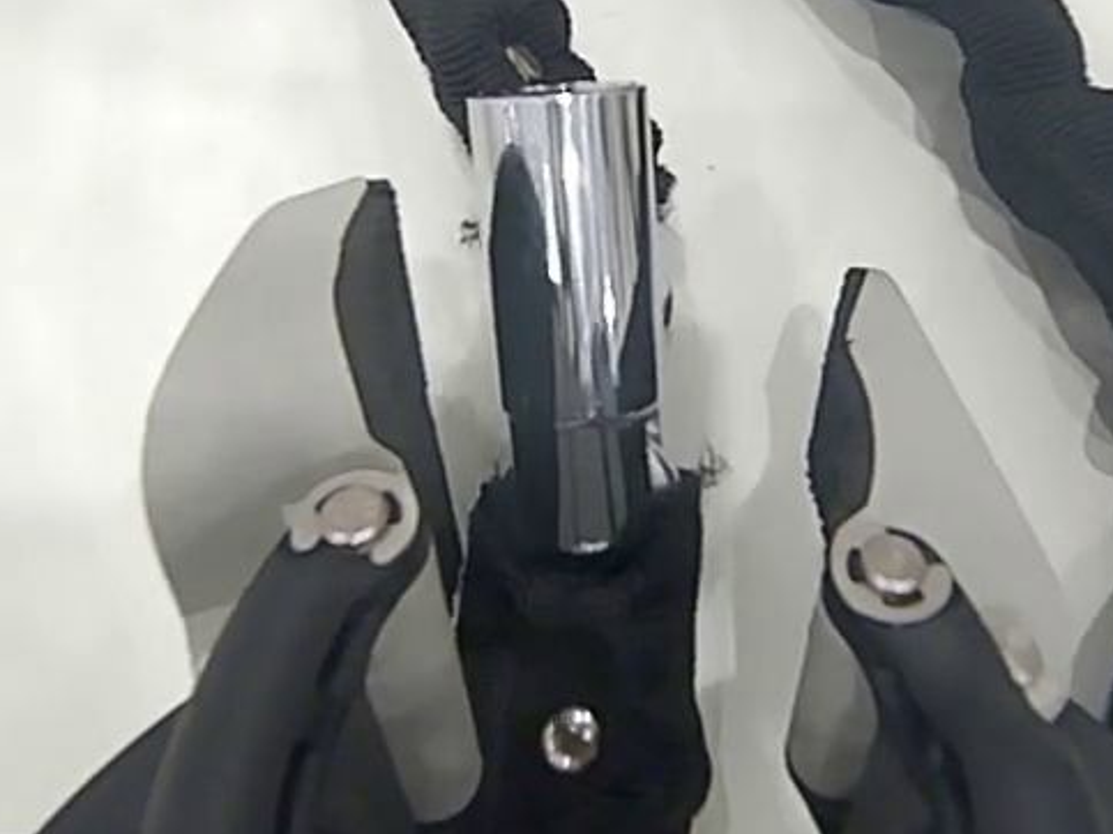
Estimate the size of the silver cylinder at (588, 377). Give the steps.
Actual size ≈ 4.6 cm
Edge pixels: (554, 88), (609, 546)
Apparent size = √((609 − 554)² + (546 − 88)²) = 461 px
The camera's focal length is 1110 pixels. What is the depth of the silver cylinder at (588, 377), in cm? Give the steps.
Depth = focal length × actual size / apparent size = 1110 × 4.6 / 461 = 11.1 cm
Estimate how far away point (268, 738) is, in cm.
7.3
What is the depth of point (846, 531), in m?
0.089
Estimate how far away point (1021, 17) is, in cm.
14.3
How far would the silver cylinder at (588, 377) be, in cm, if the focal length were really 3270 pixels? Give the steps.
Depth = focal length × actual size / apparent size = 3270 × 4.6 / 461 = 32.6 cm
